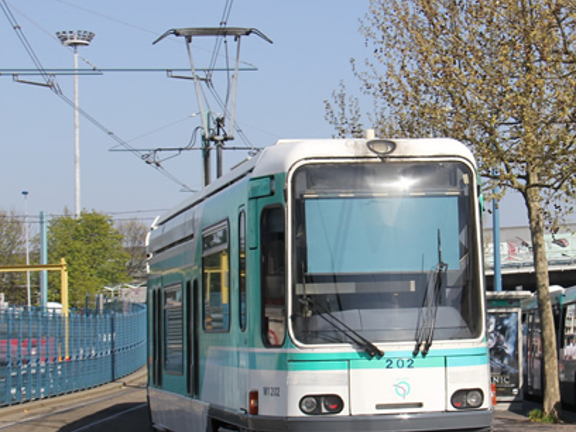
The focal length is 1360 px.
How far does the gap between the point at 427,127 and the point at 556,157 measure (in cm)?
447

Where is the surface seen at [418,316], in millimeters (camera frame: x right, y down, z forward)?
(1177, 910, 12237)

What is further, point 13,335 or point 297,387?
point 13,335

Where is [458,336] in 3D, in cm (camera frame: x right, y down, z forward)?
(154, 109, 1230)

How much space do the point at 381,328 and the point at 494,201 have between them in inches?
394

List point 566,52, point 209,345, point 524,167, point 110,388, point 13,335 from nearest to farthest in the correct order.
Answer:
point 209,345 → point 566,52 → point 524,167 → point 13,335 → point 110,388

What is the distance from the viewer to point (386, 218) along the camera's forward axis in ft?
40.6

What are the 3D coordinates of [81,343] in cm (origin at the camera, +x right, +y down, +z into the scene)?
(-623, 385, 4102)

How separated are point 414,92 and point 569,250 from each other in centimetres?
5119

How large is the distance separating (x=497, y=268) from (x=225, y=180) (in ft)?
92.0

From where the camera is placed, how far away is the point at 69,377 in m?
39.6

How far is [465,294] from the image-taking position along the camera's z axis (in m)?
12.4

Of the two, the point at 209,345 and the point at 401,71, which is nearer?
the point at 209,345

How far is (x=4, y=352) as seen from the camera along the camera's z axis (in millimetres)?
33014

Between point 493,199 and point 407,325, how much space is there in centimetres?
934

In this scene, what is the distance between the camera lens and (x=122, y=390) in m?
42.6

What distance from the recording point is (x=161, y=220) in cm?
2008

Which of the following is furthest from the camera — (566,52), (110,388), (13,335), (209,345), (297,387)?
(110,388)

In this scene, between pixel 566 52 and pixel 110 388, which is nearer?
pixel 566 52

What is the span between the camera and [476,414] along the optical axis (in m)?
12.3

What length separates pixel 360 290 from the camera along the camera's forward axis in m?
12.2

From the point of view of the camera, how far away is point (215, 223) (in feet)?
47.9

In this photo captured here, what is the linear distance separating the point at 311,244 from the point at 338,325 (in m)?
0.76
